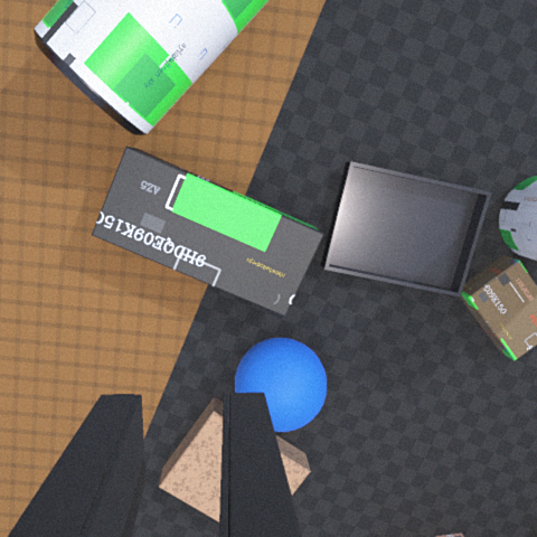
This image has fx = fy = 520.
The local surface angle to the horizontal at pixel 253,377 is 51 degrees.
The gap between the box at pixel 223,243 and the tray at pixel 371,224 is 1.0 cm.
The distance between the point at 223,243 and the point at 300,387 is 9.3 cm.
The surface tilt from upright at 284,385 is 68 degrees.
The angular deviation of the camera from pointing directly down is 12 degrees.
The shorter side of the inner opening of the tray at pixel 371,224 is 6.3 cm.
